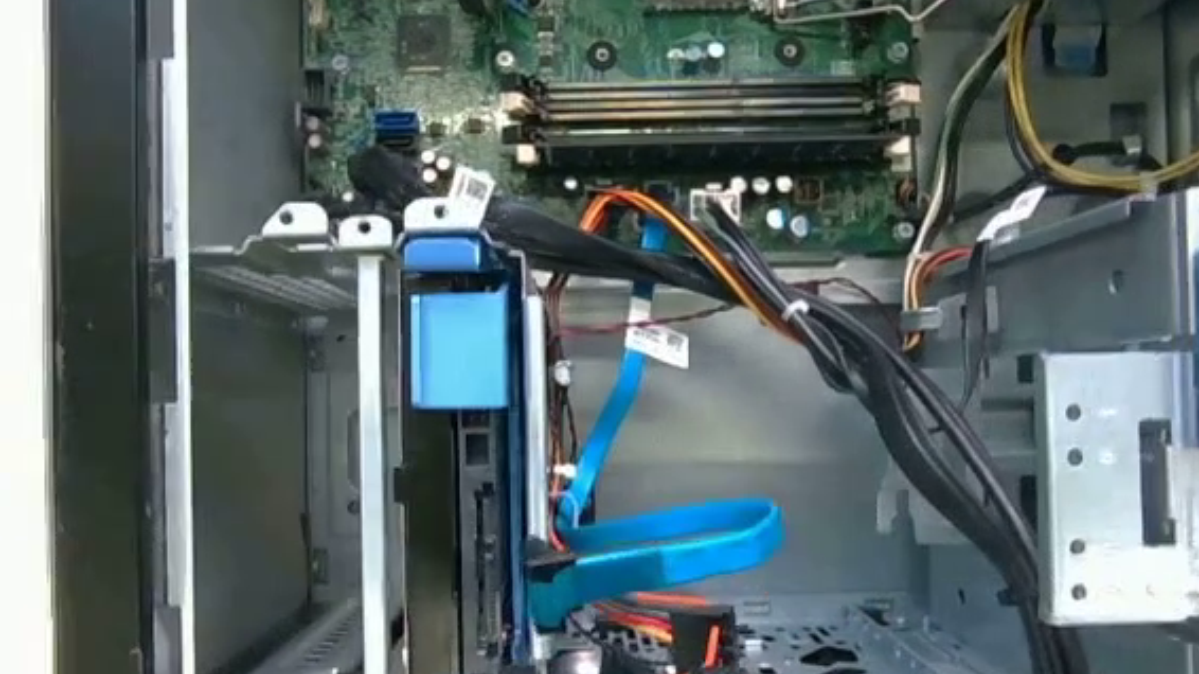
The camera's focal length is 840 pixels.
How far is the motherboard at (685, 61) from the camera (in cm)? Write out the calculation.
Actual span ≈ 24.4 cm
Opposite edges: (306, 61), (914, 61)
Span in the image = 914 - 306 = 608 px
Distance = focal length · actual span / span in the image = 840 · 24.4 / 608 = 33.7 cm
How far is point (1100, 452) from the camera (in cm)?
18.7
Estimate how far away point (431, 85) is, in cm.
33.5
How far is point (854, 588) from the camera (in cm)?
34.9
